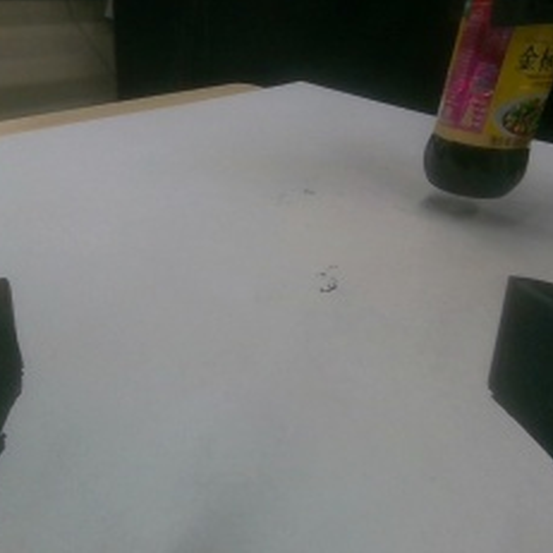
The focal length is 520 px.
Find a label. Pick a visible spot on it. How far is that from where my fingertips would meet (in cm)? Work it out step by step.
Where the fingertips would meet: pixel (247, 300), depth ≈ 11.4 cm
Label: pixel (503, 63), depth ≈ 30.4 cm
Forward = object depth - fingertip depth = 30.4 - 11.4 = 19.0 cm
Right of the fingertips ≈ 16.7 cm
Down from the fingertips ≈ -12.7 cm
Straight-line distance = √(forward² + right² + down²) = √(19.0² + 16.7² + (-12.7)²) = 28.3 cm
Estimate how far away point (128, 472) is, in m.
0.172
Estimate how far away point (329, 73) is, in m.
1.073
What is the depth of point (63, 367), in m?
0.211
